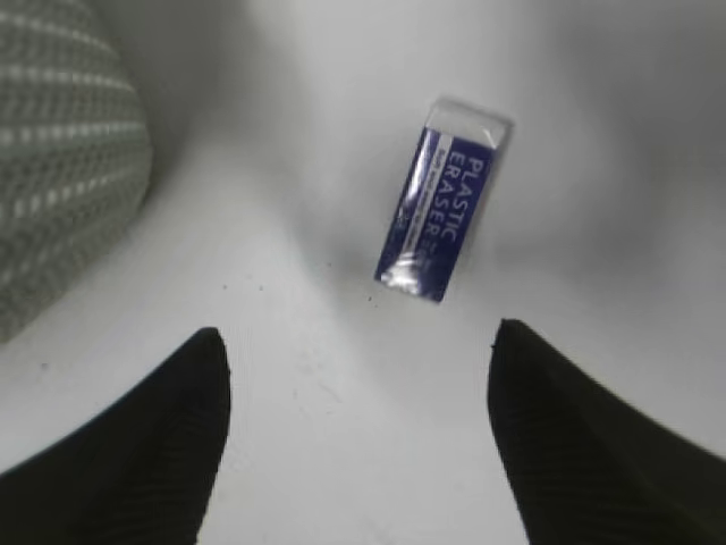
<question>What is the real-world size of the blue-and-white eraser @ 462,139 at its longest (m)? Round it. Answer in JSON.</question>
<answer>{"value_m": 0.05}</answer>
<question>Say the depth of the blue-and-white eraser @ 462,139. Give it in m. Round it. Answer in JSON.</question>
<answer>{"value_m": 0.13}</answer>
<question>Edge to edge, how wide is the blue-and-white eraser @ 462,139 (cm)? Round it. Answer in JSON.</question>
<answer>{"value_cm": 2}</answer>
